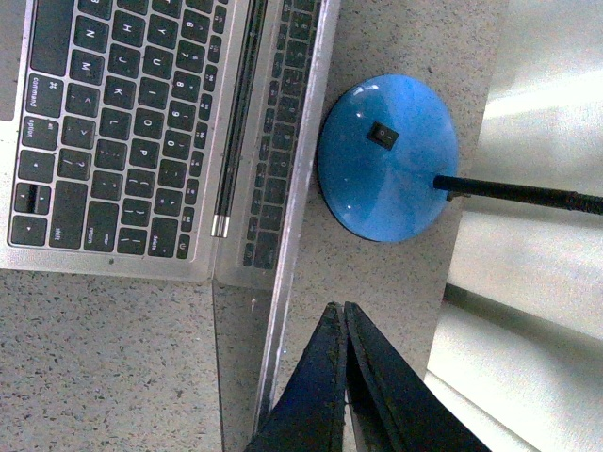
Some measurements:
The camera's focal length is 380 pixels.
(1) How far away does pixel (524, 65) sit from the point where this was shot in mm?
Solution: roughly 369 millimetres
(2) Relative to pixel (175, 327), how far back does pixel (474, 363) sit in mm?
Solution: roughly 65 millimetres
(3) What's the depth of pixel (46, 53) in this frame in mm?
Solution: roughly 209 millimetres
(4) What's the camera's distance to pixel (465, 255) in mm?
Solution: roughly 363 millimetres
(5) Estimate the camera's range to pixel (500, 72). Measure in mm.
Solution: roughly 375 millimetres
